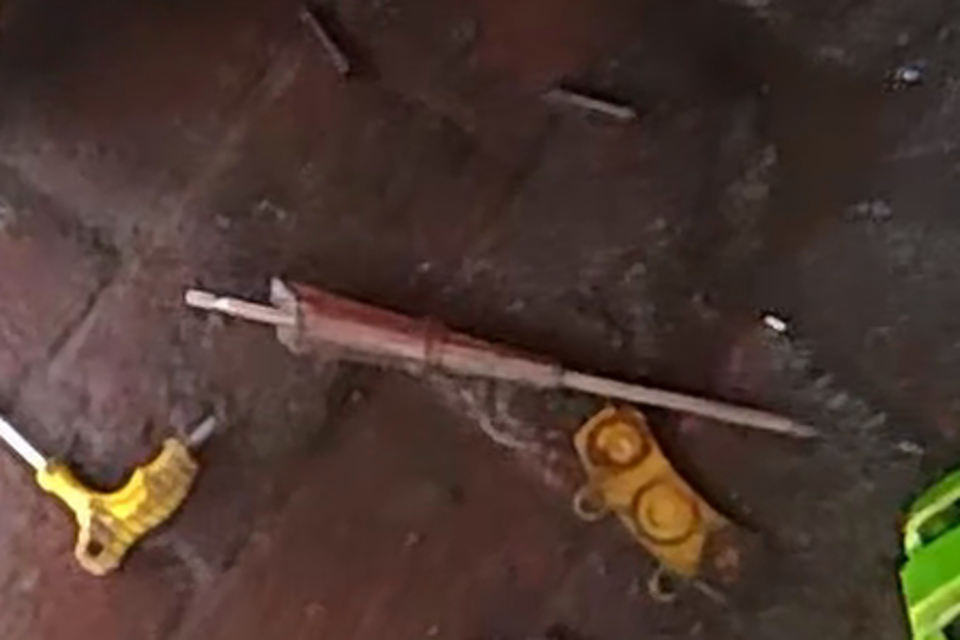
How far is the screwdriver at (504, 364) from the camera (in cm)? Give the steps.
Edges: (269, 293), (813, 440)
Actual size across the view ≈ 20.4 cm
Size in the image = √((813 - 269)² + (440 - 293)²) = 564 px
Focal length ≈ 1610 px
Depth = focal length × actual size / size in the image = 1610 × 20.4 / 564 = 58.2 cm
